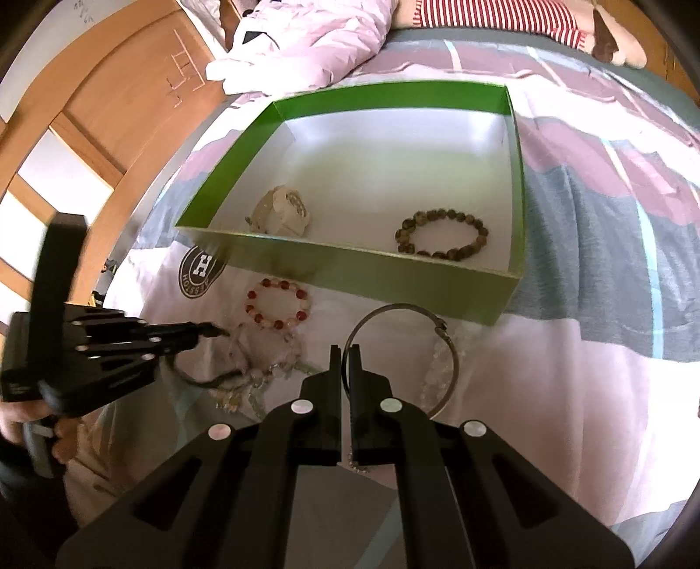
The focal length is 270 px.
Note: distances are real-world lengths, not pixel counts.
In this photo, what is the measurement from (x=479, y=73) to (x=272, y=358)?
517 millimetres

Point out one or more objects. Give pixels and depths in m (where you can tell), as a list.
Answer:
- white floor (540,387): 0.132 m
- thin silver metal hoop bangle (403,355)
- cream-coloured chunky wristwatch (285,212): 0.223 m
- clear beaded strand (438,372)

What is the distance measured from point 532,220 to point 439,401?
0.159m

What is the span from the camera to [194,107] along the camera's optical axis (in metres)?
0.479

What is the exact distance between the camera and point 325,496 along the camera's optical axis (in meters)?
0.144

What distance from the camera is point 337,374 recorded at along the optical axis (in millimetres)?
99

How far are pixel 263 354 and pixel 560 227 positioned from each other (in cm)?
27.0

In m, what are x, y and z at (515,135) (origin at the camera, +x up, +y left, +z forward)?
(0.104, -0.117, 0.138)

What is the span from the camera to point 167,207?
408 mm

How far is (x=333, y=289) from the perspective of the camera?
0.701ft

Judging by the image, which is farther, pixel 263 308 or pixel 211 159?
pixel 211 159

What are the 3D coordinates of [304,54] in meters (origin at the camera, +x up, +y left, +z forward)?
(0.439, 0.081, 0.369)

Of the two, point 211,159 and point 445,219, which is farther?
point 211,159

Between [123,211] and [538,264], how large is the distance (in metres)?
0.673

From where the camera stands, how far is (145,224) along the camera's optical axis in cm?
42.7

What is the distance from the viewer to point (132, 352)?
135mm

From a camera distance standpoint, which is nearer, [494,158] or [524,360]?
[524,360]

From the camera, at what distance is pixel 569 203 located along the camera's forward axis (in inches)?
6.54
